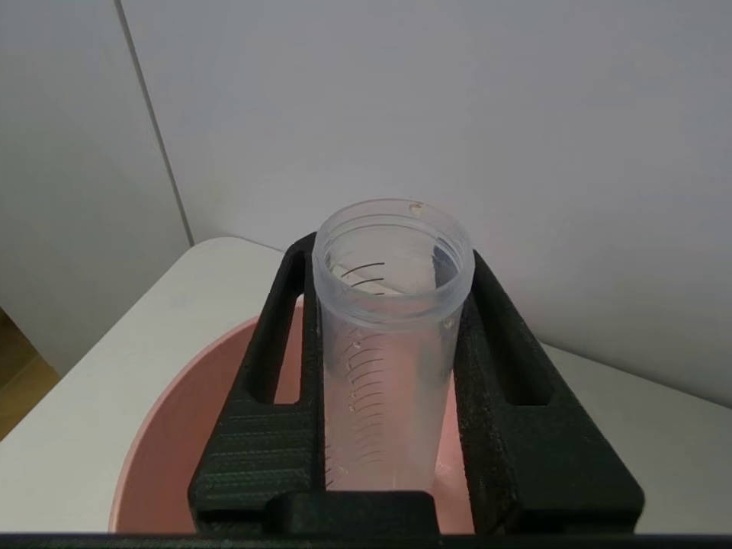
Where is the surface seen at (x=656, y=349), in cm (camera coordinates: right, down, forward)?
(15.3, 4.0, 26.8)

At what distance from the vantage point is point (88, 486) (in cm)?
21.8

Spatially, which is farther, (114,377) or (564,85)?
(114,377)

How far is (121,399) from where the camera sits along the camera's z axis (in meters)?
0.25

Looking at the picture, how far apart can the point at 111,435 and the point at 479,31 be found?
0.24 m

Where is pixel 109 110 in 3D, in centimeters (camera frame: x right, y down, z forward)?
(-15.7, -10.1, 29.0)

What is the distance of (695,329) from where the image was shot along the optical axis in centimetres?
25.0

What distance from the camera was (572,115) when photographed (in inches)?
7.68

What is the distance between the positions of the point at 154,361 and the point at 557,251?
8.60 inches

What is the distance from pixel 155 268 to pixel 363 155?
253 millimetres

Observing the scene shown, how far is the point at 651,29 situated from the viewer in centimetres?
16.4

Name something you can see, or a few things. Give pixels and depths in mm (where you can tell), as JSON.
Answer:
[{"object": "empty test tube", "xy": [390, 335]}, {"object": "pink bowl", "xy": [175, 442], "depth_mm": 169}]

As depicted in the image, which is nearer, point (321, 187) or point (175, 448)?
point (175, 448)

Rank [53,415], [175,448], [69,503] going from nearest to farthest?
[175,448]
[69,503]
[53,415]

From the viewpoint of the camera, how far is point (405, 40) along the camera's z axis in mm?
197

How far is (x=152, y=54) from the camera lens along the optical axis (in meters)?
0.25

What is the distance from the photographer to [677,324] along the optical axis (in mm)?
251

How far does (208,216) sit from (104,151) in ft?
0.27
